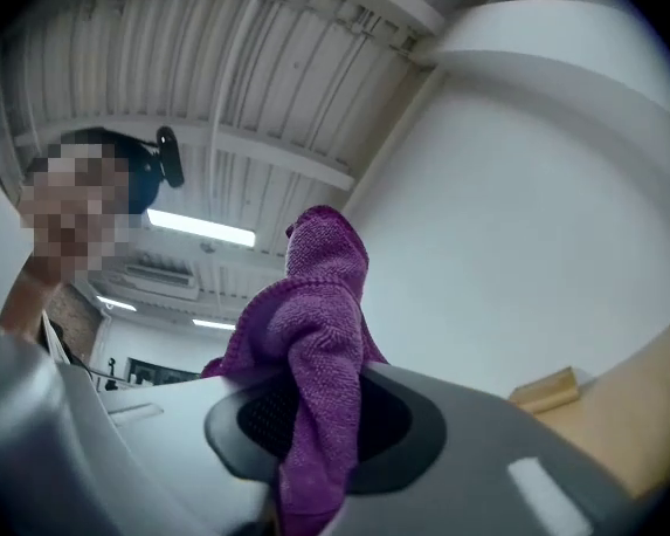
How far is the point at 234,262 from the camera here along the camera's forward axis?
2.212 meters

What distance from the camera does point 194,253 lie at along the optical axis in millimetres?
2039

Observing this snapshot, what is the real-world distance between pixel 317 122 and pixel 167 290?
364.4 cm

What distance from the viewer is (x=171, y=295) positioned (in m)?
2.677

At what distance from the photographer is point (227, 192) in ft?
5.346

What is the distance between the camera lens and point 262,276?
2.885 m

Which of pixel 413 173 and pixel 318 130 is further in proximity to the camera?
pixel 318 130

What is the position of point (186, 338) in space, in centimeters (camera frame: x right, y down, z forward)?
(-363.3, 172.7, 336.3)

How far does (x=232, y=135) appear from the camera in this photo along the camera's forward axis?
103.4cm

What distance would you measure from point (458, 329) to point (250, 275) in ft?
9.655

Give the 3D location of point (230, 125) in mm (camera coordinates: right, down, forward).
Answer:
(-868, -1205, 1119)

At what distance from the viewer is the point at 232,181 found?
5.081ft

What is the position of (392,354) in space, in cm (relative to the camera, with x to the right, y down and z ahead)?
(35.3, 52.6, 99.1)

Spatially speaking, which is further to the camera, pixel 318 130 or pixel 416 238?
pixel 318 130

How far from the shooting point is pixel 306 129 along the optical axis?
1.275 meters

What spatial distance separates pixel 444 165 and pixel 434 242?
1.457 feet

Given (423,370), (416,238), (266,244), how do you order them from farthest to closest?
1. (266,244)
2. (416,238)
3. (423,370)

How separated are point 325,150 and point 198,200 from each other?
1.485 metres

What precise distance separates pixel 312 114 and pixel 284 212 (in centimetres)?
107.4

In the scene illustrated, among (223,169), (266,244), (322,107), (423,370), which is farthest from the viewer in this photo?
(266,244)

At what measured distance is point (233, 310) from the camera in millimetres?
3451

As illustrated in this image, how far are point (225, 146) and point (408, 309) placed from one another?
5.689 feet

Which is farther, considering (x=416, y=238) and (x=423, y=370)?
(x=416, y=238)
